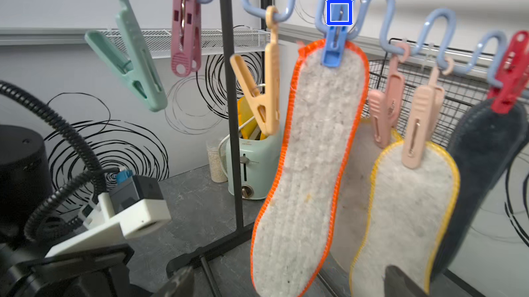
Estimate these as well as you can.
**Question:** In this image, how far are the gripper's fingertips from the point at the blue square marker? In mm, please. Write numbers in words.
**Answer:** One hundred thirty-nine millimetres.

